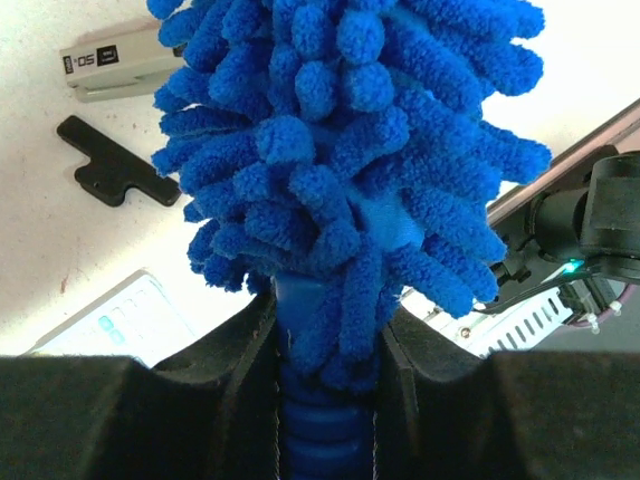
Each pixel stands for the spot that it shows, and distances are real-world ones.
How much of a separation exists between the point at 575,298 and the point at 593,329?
3.7 cm

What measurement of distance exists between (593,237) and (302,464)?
0.913 ft

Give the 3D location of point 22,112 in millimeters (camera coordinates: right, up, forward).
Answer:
(-228, 98, 336)

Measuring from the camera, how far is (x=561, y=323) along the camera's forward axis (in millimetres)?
414

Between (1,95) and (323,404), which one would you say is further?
(1,95)

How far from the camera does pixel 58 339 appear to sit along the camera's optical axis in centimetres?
33.1

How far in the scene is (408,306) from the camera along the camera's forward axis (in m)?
0.388

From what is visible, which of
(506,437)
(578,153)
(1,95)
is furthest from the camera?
(578,153)

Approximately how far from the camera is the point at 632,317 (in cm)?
42.9

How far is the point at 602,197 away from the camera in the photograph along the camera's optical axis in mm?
296

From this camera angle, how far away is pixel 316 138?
86mm

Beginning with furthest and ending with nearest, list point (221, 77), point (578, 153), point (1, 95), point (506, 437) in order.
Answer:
1. point (578, 153)
2. point (1, 95)
3. point (221, 77)
4. point (506, 437)

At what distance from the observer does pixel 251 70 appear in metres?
0.088

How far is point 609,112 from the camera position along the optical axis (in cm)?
42.6

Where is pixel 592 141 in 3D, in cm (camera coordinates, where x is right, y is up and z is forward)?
(26.8, 9.7, 41.9)

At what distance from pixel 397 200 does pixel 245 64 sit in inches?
1.62

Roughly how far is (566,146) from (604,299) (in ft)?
0.503

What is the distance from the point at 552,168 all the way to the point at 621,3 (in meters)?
0.190

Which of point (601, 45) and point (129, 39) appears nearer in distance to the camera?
point (129, 39)

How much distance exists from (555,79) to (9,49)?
474 millimetres

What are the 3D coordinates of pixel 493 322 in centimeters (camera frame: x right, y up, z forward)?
(15.9, -7.5, 40.0)

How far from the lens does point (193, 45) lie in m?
0.096

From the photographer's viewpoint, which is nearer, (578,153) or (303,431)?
(303,431)
